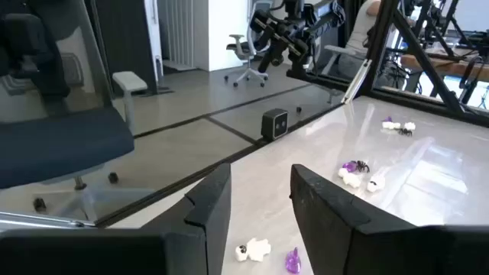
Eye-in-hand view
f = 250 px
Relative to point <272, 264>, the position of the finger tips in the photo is higher.
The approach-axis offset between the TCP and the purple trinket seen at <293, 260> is 8.2 cm.
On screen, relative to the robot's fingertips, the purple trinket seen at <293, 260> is lower.
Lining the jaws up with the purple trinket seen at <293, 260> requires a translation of 3.6 cm right and 13.5 cm down.
